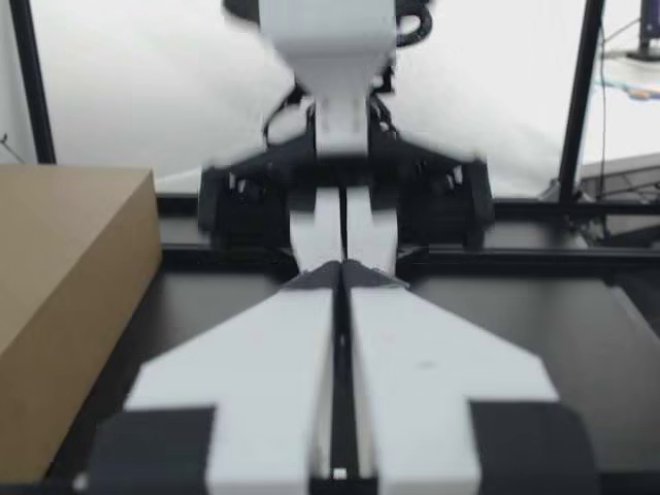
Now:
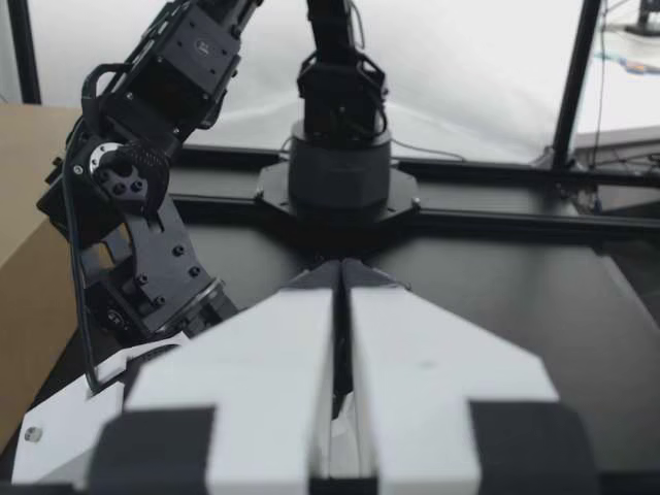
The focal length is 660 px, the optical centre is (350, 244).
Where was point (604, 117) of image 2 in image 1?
[609, 145]
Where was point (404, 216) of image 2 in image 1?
[413, 256]
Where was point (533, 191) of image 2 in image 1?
[541, 225]
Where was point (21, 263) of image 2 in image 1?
[38, 327]
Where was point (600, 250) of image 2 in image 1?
[611, 281]
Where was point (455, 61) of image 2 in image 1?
[457, 100]
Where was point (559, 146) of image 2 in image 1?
[565, 179]
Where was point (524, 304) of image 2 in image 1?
[536, 341]
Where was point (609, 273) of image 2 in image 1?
[620, 303]
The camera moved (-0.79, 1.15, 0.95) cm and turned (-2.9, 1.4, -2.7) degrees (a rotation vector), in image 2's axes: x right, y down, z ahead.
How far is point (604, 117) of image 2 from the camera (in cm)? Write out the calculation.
Same point in image 1: (609, 145)
Lens distortion: small
Without the rotation = (609, 145) rotated by (2.9, -1.4, 2.7) degrees = (598, 124)
Parallax in y = 124 - 117 = 7 px, too small to triangulate
Estimated depth ≈ 115.0 cm
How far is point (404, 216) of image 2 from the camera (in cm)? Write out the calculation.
Same point in image 1: (413, 256)
Lens distortion: small
Without the rotation = (413, 256) rotated by (2.9, -1.4, 2.7) degrees = (397, 225)
Parallax in y = 225 - 216 = 9 px, too small to triangulate
Estimated depth ≈ 76.8 cm
